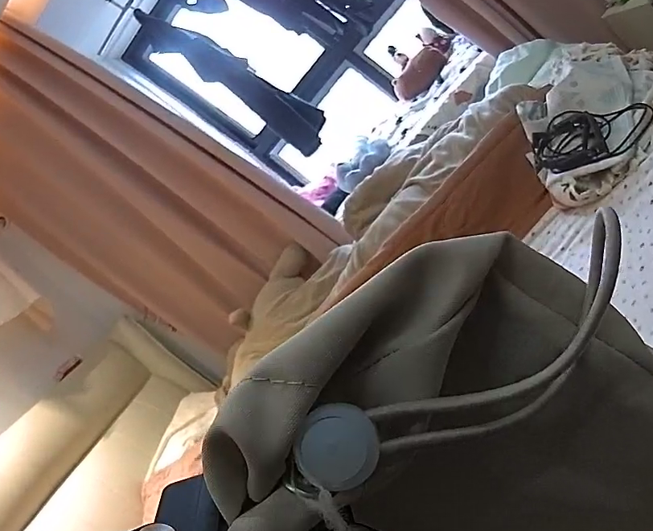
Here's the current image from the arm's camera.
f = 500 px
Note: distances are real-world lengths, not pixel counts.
- Please estimate how far pixel (189, 509) lies from pixel (416, 376). A rough figure will do.
- 5 cm.
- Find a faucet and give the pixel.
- I don't see any faucet in this image.
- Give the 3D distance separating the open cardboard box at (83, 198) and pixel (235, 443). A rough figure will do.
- I can't answer that: there isn't an open cardboard box in the photo.
- In this photo, does pixel (22, 80) lie less than 60 cm from the point the shot was taken from?
- No.
